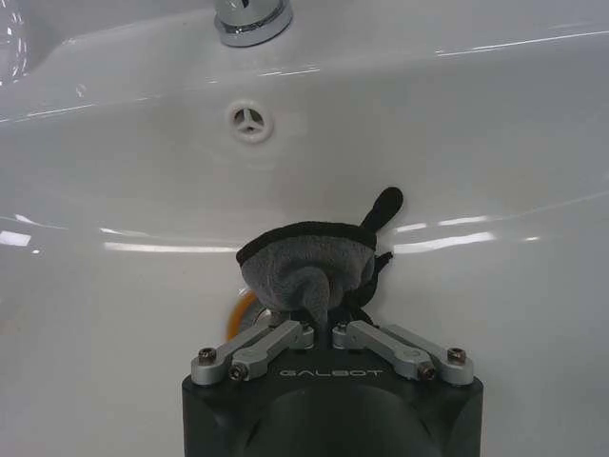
Is the camera closer to pixel <51, 363> than to pixel <299, 296>? (Y/N)

N

Give me the depth of pixel <589, 165>. Use cm.

It's roughly 19.7 cm from the lens.

how much behind pixel <528, 404> is pixel <219, 248>
Use cm.

It's 8.0 cm deeper.

Now find how far pixel <528, 404> is from pixel <219, 248>. Use cm.

About 21.6 cm.

Is the separation between pixel <296, 305> and the camera under 10 cm? (Y/N)

N

At what distance from the camera does pixel <235, 167> appear, in cm?

Around 24.3 cm.

